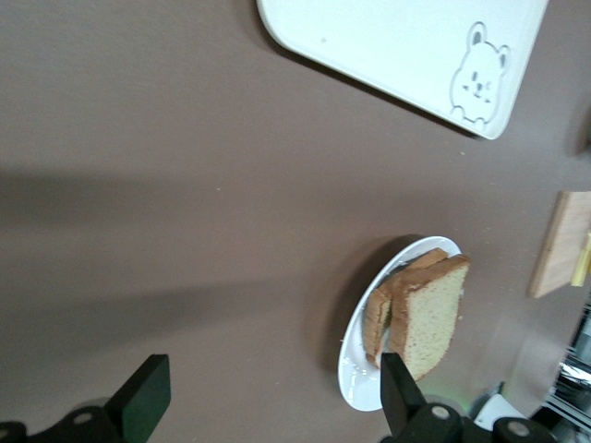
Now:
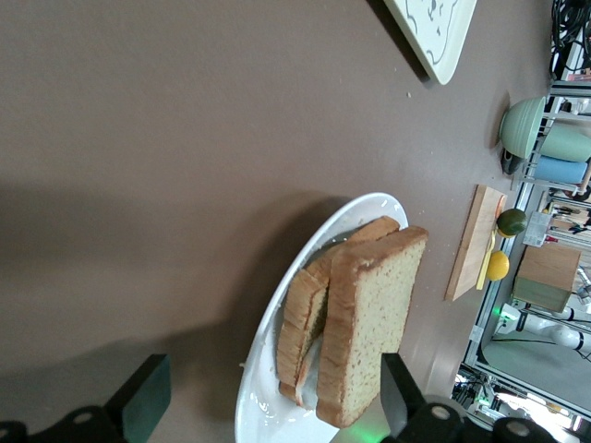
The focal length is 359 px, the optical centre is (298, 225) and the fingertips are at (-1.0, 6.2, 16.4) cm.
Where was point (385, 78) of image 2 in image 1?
[437, 152]
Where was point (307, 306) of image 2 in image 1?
[379, 310]
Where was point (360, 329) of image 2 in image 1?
[413, 325]
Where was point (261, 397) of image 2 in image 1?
[354, 361]
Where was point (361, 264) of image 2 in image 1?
[409, 288]
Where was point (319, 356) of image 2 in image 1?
[389, 339]
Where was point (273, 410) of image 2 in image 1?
[362, 369]
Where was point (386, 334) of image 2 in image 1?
[437, 328]
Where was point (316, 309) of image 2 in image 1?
[385, 311]
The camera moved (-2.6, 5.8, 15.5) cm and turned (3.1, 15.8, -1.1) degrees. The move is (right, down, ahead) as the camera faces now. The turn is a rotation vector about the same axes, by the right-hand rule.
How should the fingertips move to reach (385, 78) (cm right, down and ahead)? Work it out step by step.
Match in image 1: (437, 152)
Lens distortion: small
Without the rotation = (437, 152) rotated by (-3.1, -15.8, 1.1) degrees = (332, 178)
Parallax in y = 178 - 78 = 100 px
Pixels from centre = 178 - 225 = -47 px
Depth = (focal length * move down - pixels from centre * move ahead) / parallax = (359 * 5.8 - (-47) * 15.5) / 100 = (2082.2 - (-728.5)) / 100 = 2810.7 / 100 = 28.1 cm
Right of the camera = (x - centre x) * depth / focal length = (385 - 298) * 28.1 / 359 = 6.8 cm
Down from the camera = (y - centre y) * depth / focal length = (78 - 225) * 28.1 / 359 = -11.5 cm
From the fingertips = (right, down, depth) - fingertips = (6.8, -11.5, 28.1) - (-1.0, 6.2, 16.4) = (7.8, -17.7, 11.7) cm
Between the fingers? no
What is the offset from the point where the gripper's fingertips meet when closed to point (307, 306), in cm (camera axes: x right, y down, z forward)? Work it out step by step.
Match in image 1: (379, 310)
Lens distortion: small
Without the rotation = (379, 310) rotated by (-3.1, -15.8, 1.1) degrees = (277, 329)
Parallax in x = 277 - 307 = -30 px
Pixels from centre = 277 - 298 = -21 px
Depth = (focal length * move right - pixels from centre * move ahead) / parallax = (359 * (-2.6) - (-21) * 15.5) / (-30) = (-933.4 - (-325.5)) / (-30) = -607.9 / (-30) = 20.3 cm
Right of the camera = (x - centre x) * depth / focal length = (307 - 298) * 20.3 / 359 = 0.5 cm
Down from the camera = (y - centre y) * depth / focal length = (306 - 225) * 20.3 / 359 = 4.6 cm
From the fingertips = (right, down, depth) - fingertips = (0.5, 4.6, 20.3) - (-1.0, 6.2, 16.4) = (1.5, -1.6, 3.9) cm
Between the fingers? no
